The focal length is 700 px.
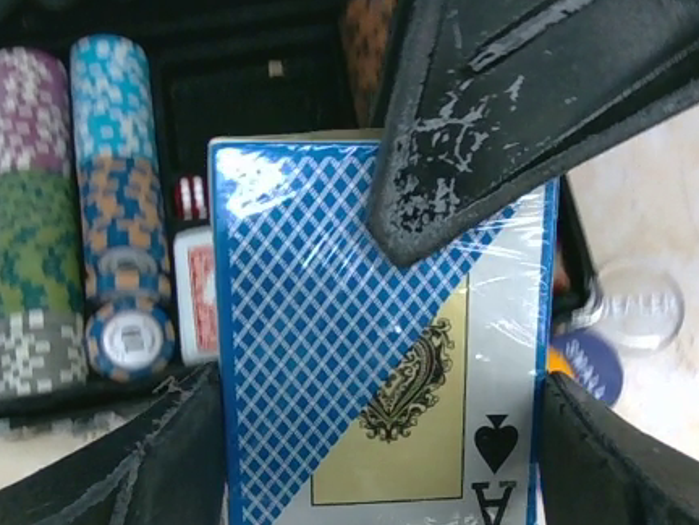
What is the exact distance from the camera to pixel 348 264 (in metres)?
0.13

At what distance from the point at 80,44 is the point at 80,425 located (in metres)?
0.19

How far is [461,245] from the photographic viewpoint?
0.13 m

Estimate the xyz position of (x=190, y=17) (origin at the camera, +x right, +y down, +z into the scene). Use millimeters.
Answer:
(-84, -130, 381)

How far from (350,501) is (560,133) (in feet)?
0.26

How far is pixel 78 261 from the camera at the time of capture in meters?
0.35

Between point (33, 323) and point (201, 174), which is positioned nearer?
point (33, 323)

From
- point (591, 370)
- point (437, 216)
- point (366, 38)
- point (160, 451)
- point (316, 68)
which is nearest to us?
point (160, 451)

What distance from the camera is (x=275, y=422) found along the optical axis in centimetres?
13.3

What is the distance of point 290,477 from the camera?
0.14 metres

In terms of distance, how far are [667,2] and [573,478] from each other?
7.8 cm

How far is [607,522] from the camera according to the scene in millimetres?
94

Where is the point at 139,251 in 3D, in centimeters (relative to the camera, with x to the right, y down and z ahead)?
(-9.9, -0.5, 33.6)

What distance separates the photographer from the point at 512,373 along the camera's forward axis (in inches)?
5.21

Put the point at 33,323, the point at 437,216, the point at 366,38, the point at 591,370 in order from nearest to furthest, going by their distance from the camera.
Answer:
the point at 437,216
the point at 33,323
the point at 591,370
the point at 366,38

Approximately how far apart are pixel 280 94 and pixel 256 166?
0.29 metres

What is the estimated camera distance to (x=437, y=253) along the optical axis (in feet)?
0.42

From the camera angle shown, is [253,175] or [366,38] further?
[366,38]

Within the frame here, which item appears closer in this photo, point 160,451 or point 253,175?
point 160,451

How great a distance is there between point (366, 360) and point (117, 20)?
0.31m

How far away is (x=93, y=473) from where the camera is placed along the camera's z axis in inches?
3.55

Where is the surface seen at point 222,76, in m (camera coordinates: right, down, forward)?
(-0.072, -0.105, 0.406)

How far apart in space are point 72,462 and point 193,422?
0.02 m
